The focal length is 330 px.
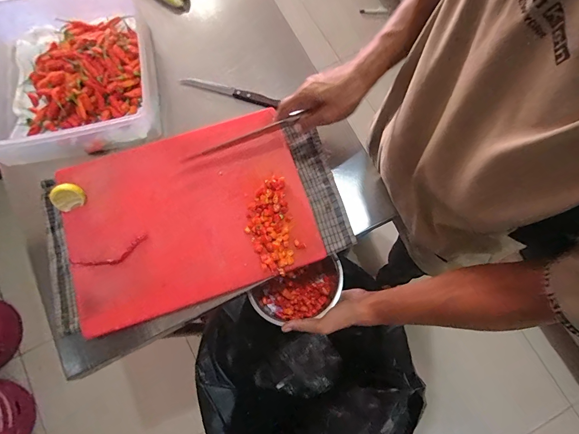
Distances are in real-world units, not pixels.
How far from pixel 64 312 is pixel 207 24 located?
1.965 ft

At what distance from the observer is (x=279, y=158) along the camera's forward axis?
57.9cm

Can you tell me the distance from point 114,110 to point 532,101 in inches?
25.24

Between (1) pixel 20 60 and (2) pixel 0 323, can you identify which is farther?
(2) pixel 0 323

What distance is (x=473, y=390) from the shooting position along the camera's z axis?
139.2 centimetres

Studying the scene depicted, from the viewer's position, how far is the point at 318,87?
47.2cm

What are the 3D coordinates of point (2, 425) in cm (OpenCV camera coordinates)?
(-90.3, 66.3, 108.2)

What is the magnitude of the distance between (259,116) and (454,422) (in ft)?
4.939

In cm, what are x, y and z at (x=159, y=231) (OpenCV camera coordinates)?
(-20.6, 2.6, 54.9)

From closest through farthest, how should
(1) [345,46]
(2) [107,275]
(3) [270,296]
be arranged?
(2) [107,275]
(3) [270,296]
(1) [345,46]

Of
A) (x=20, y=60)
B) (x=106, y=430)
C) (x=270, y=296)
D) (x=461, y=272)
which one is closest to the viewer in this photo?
(x=461, y=272)

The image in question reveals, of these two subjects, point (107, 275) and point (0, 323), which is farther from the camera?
point (0, 323)

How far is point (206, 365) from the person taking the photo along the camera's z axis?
748mm

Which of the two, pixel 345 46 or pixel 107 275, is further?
pixel 345 46

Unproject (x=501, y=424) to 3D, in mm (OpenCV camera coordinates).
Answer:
(861, 844, 1216)

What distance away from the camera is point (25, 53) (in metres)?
0.682

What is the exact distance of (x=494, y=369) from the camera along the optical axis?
1.409 m

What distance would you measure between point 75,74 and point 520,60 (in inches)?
26.08

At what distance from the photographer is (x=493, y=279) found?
380 millimetres

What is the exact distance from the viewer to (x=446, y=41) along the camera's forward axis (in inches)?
11.51

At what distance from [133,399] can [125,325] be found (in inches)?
35.10

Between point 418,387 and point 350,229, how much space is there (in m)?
0.455

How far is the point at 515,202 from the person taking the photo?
0.904 ft
